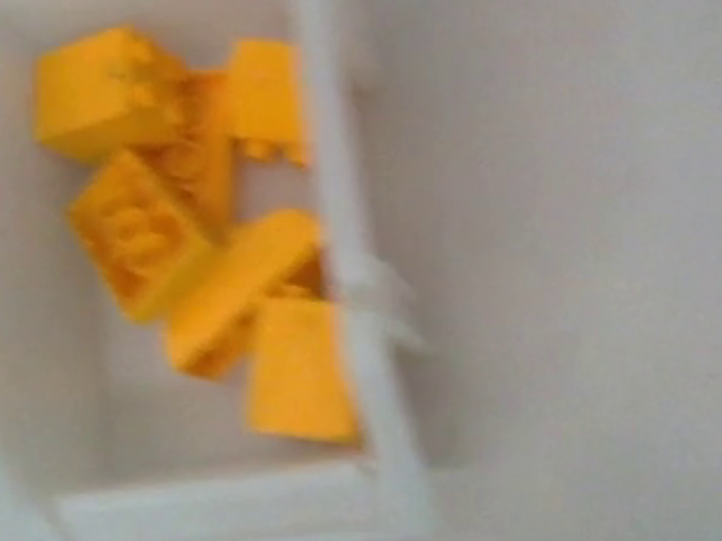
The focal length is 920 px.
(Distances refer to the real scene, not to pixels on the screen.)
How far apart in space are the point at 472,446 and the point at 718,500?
0.07m

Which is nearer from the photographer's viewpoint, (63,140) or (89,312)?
(63,140)

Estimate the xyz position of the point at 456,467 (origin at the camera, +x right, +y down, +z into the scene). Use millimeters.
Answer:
(27, 57, 282)

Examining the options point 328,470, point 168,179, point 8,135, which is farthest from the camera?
point 168,179

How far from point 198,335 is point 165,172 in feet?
0.20

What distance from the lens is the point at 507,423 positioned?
281 millimetres

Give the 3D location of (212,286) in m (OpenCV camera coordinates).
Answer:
(-0.045, 0.005, 0.274)

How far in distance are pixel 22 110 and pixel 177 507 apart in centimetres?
13.1

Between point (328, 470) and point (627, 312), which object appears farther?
point (627, 312)

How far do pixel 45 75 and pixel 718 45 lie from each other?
215 millimetres

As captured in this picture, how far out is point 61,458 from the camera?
0.910ft

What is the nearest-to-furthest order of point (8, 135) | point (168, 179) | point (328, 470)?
point (328, 470) < point (8, 135) < point (168, 179)

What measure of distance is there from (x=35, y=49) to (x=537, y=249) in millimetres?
174

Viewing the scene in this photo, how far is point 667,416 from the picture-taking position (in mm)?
271

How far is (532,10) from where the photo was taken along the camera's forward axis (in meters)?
0.30

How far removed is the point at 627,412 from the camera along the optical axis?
27.4 centimetres

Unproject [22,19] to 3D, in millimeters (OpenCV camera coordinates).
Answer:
(-108, -80, 277)

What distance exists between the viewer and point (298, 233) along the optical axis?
27.2cm

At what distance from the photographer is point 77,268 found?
0.997 feet

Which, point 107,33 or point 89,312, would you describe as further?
point 89,312

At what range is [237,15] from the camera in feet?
0.94

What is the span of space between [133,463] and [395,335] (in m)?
0.11

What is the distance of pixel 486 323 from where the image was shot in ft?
0.94
